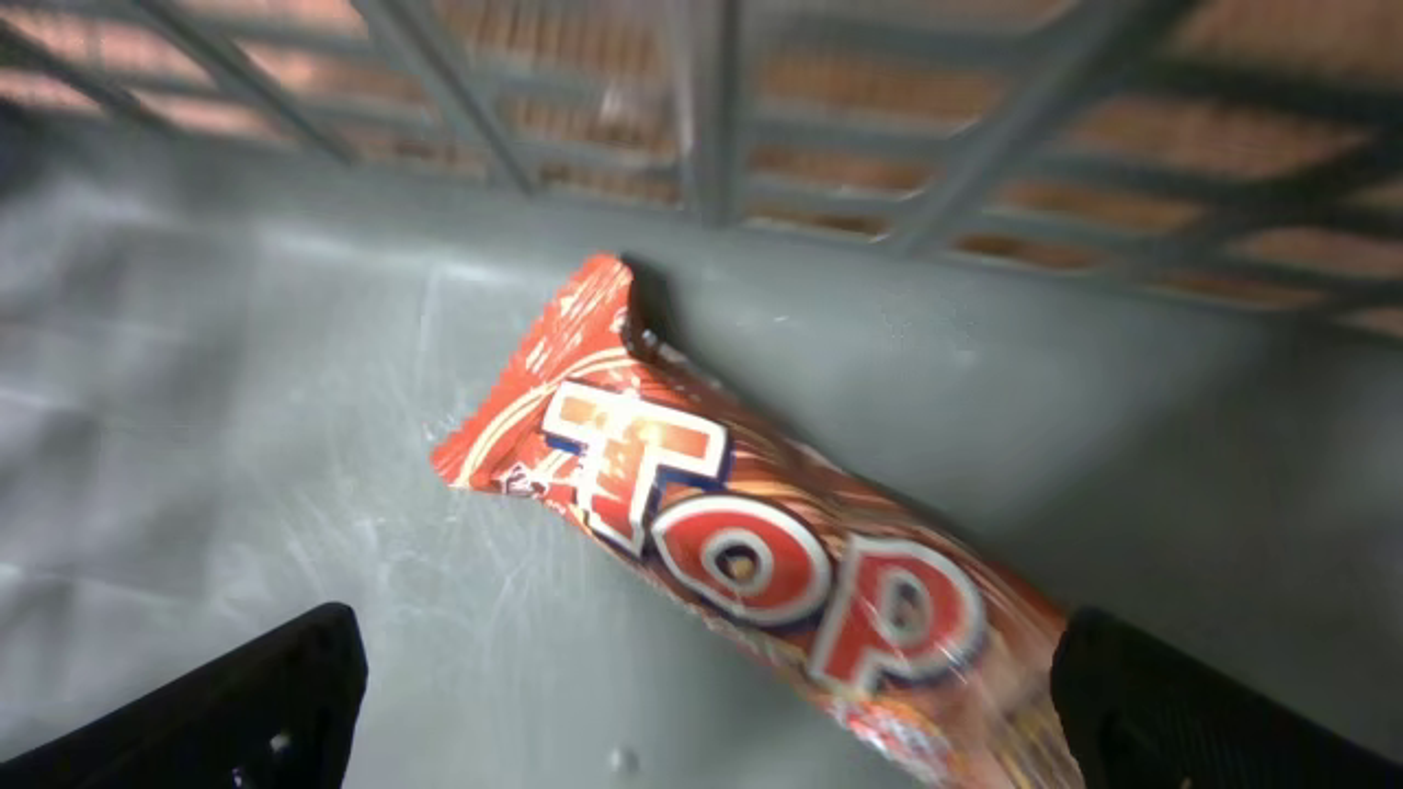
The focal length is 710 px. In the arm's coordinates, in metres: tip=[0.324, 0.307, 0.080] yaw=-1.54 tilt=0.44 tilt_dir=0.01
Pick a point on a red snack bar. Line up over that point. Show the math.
Red snack bar: pixel (746, 549)
Going straight down, the gripper lands at: (699, 580)
Gap right in the image ~ 0.008 m
Gap up in the image ~ 0.007 m
Image right, in the arm's axes = (cos(yaw), sin(yaw)) = (cos(-1.54), sin(-1.54)) = (0.031, -1.000)
Image up, in the arm's axes = (-sin(yaw), cos(yaw)) = (1.000, 0.031)
Move = gap right * image right + gap up * image up = 0.008 * (0.031, -1.000) + 0.007 * (1.000, 0.031) = (0.007, -0.008) m
Target = tip + move = (0.324, 0.307) + (0.007, -0.008) = (0.331, 0.299) m
Distance to move = sqrt(0.007**2 + (-0.008)**2) = 0.011 m
Lined up before moving (within 0.02 m)? 0.011 < 0.02, so yes
